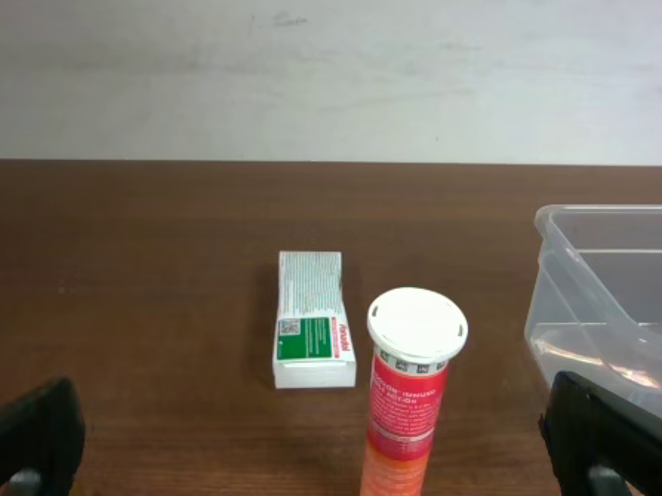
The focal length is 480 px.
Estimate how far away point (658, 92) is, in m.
0.58
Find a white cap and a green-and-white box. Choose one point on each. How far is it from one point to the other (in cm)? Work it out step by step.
White cap: at (416, 323), depth ≈ 16.2 cm
Green-and-white box: at (314, 360), depth ≈ 29.4 cm
Offset across the image ≈ 6.0 cm
Depth offset = 29.4 - 16.2 = 13.2 cm
Straight-line distance = √(offset across the image² + depth offset²) = √(6.0² + 13.2²) = 14.5 cm
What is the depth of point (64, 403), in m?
0.09
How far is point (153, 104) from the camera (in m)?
0.59
